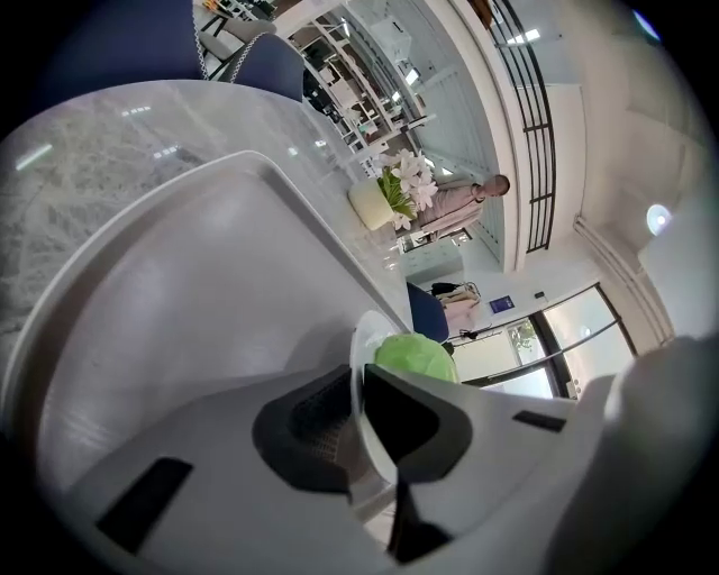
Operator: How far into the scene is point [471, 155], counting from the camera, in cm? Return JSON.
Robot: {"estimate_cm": 242.3}
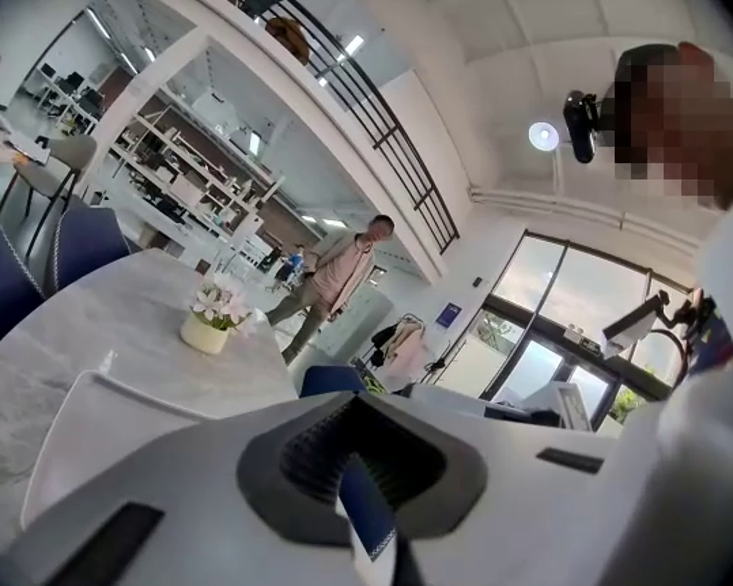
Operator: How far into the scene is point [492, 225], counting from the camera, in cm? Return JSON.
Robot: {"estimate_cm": 382.2}
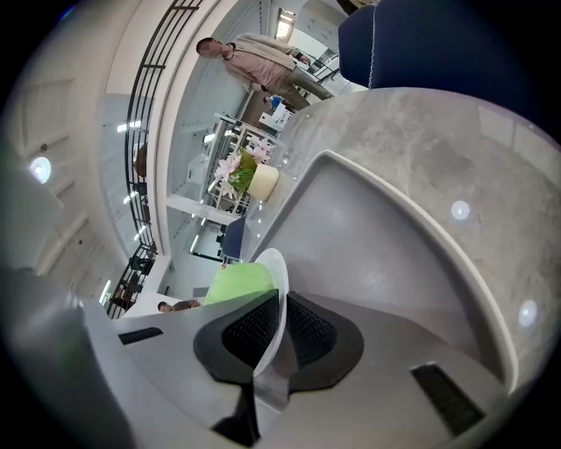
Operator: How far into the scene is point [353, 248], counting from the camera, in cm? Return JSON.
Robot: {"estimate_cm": 10.6}
